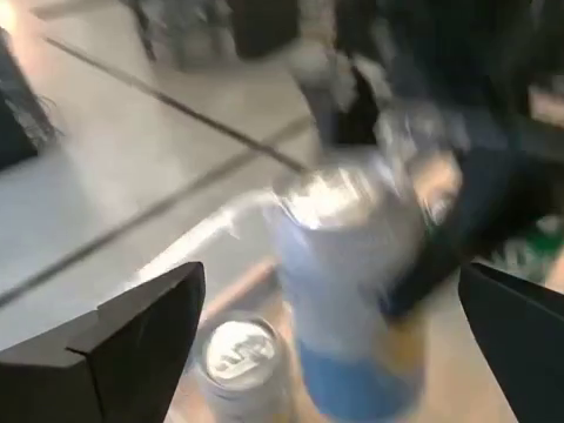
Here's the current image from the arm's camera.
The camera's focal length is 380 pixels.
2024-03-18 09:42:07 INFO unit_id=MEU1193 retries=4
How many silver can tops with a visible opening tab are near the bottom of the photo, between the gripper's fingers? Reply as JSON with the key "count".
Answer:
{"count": 1}
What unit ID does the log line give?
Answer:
The unit ID is MEU1193.
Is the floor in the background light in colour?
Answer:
Yes, it is light.
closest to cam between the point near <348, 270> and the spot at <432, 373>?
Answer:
point near <348, 270>
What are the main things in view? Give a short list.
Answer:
Cans, black gripper fingers, tiled floor
